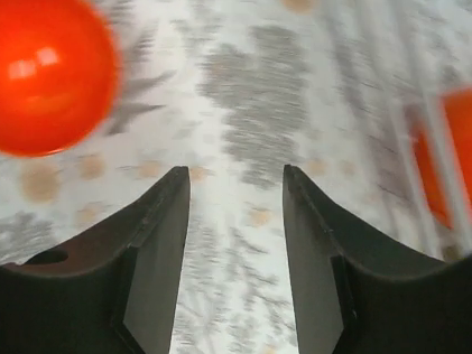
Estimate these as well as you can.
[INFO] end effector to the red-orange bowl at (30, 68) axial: 14.0 cm
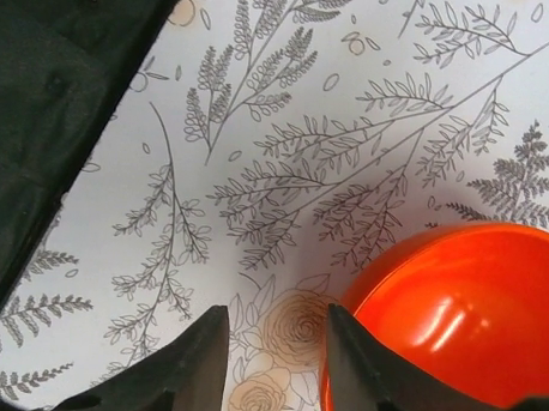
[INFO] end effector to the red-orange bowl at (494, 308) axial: 2.3 cm
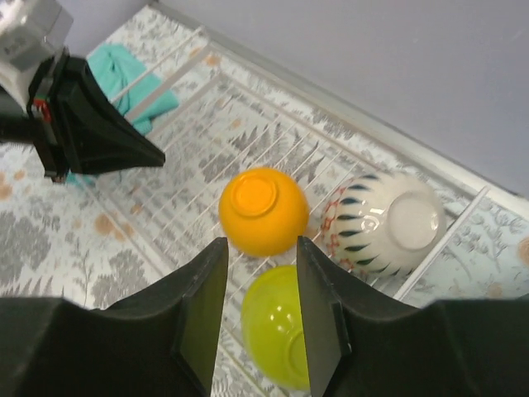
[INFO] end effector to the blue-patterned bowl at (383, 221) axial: 9.5 cm
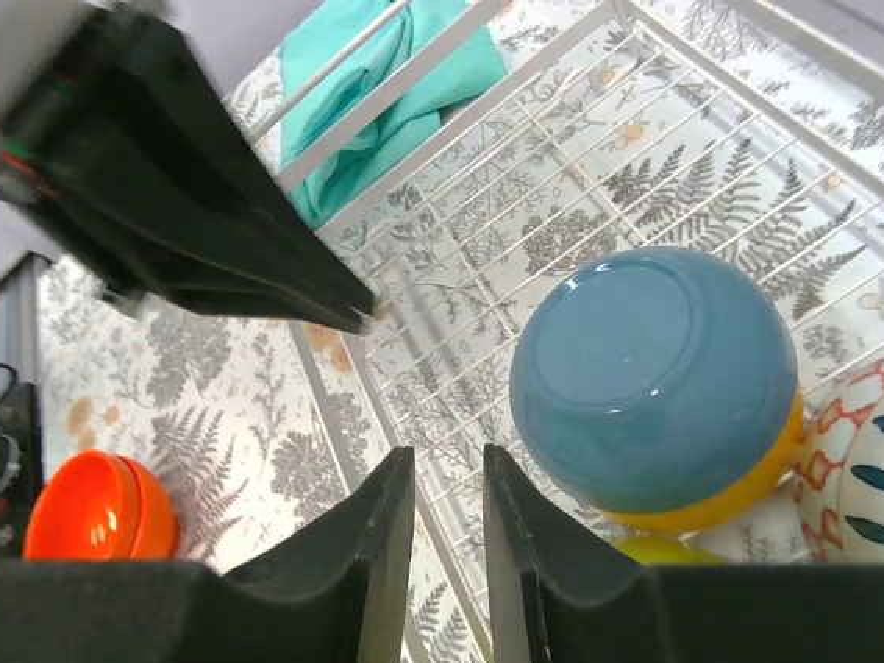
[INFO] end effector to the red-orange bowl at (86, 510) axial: 14.0 cm
